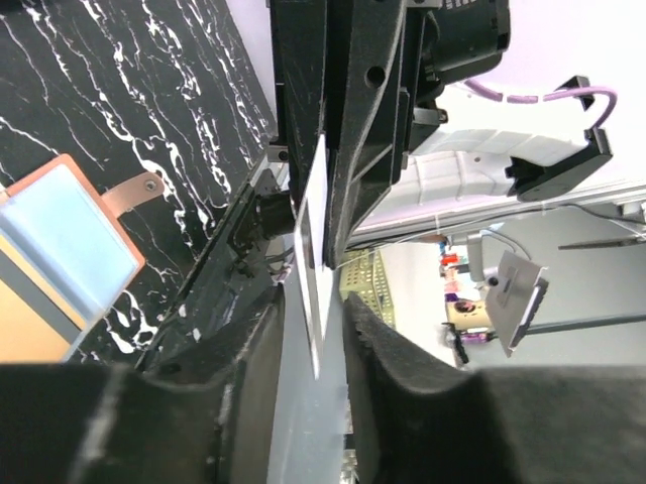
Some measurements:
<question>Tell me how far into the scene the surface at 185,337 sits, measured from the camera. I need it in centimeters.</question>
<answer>38.0 centimeters.</answer>
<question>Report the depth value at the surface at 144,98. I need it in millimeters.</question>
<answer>387 millimeters.</answer>
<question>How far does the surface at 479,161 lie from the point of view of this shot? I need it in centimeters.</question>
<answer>47.3 centimeters.</answer>
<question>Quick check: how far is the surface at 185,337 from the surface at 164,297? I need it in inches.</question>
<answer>1.9 inches.</answer>
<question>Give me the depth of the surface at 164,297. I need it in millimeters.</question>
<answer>359 millimeters.</answer>
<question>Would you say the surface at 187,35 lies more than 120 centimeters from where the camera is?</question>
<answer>No.</answer>
